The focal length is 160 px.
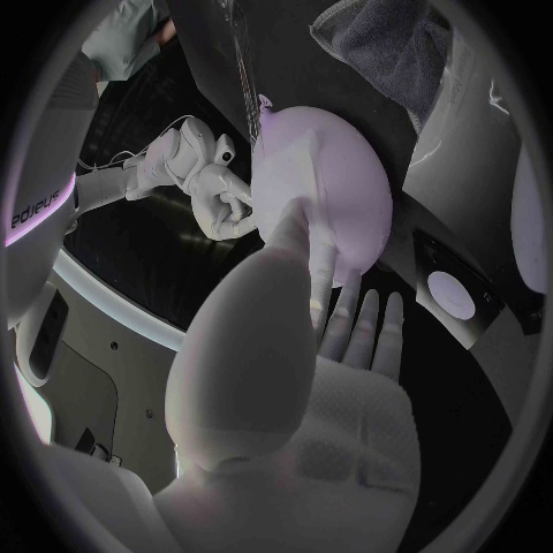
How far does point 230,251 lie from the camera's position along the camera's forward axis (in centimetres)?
138.0

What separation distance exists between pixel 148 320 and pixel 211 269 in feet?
2.828

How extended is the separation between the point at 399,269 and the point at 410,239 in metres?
0.108

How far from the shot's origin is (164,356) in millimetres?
1314

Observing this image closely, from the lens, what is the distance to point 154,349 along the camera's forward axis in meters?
1.268

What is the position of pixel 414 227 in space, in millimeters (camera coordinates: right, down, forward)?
(171, -52, 154)

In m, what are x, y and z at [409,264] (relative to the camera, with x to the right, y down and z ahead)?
(0.224, -0.019, 0.217)

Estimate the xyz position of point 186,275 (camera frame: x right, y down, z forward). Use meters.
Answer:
(-0.885, -0.018, 1.359)

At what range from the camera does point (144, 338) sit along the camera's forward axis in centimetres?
122.8

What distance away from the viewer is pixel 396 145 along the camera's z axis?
10.3cm

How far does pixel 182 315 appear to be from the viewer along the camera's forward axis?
157.5 cm

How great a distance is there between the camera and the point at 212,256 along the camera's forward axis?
1357 mm

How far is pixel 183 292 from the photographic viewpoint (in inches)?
56.73

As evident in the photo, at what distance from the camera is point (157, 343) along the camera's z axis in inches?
51.79
